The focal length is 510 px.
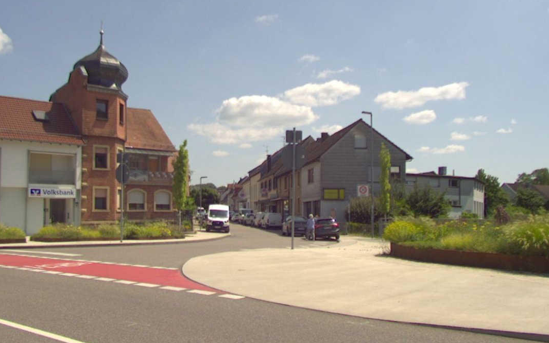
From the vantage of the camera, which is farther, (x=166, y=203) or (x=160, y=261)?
(x=166, y=203)

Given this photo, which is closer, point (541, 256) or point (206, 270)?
point (541, 256)

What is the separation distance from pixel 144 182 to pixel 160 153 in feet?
10.6

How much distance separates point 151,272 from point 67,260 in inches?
190

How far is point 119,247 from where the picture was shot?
22.6 metres

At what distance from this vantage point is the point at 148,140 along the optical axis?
4121 cm

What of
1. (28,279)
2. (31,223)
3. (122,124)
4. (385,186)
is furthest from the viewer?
(385,186)

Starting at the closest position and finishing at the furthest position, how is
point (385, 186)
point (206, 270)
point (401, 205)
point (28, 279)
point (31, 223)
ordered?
point (28, 279) < point (206, 270) < point (31, 223) < point (385, 186) < point (401, 205)

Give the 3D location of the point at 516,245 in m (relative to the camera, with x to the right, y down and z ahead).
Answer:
(4.86, 1.49, 11.02)

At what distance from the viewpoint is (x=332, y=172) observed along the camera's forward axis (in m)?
45.8

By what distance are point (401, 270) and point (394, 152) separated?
36655 mm

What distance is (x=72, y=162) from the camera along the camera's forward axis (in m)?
33.8

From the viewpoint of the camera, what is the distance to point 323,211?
45505mm

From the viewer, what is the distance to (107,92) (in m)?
34.9

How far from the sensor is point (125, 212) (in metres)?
36.9

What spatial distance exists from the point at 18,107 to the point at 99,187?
7.96 m

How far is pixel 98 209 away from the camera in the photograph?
34588mm

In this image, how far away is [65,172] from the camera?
34365mm

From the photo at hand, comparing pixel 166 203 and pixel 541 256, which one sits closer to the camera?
pixel 541 256

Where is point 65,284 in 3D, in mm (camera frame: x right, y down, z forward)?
(-4116, 2158, 9639)

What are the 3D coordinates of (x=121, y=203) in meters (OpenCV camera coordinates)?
(-11.14, 2.24, 36.37)

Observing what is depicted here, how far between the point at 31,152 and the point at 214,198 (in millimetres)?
35748

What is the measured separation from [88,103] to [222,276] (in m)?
26.6
